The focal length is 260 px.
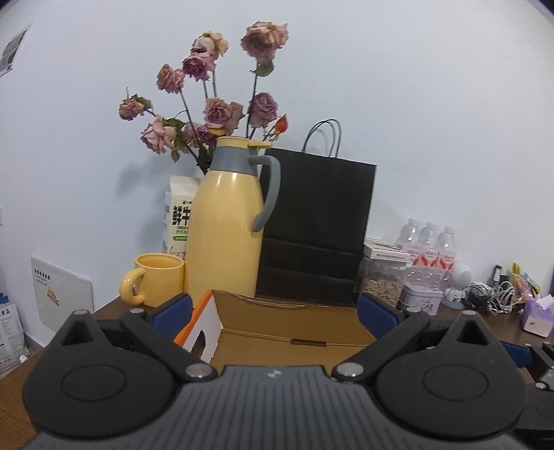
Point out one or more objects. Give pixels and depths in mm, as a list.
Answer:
- milk carton (180, 215): 500 mm
- yellow thermos jug (225, 225): 415 mm
- yellow mug (155, 283): 404 mm
- black paper bag (315, 228): 557 mm

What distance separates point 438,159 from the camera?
2.030 ft

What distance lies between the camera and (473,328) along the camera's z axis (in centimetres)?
7.2

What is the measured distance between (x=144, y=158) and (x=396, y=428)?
79.4 cm

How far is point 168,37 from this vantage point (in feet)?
1.994

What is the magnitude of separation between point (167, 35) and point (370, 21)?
64.9 cm

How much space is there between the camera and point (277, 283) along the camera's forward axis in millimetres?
570

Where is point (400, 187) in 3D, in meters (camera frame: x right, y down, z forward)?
(0.339, -0.120, 0.639)

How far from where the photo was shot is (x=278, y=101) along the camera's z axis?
0.628 meters

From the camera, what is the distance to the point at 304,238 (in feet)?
1.840

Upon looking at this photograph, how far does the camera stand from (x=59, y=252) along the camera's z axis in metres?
0.729

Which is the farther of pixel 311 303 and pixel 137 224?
pixel 137 224

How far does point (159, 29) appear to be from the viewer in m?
0.603

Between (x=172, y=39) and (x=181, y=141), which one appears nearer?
(x=181, y=141)

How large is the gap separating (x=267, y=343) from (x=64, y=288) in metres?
0.886

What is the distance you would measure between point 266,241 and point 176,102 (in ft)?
1.569

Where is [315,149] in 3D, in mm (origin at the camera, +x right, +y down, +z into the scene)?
(104, -212, 637)

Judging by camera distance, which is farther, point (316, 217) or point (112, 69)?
point (112, 69)
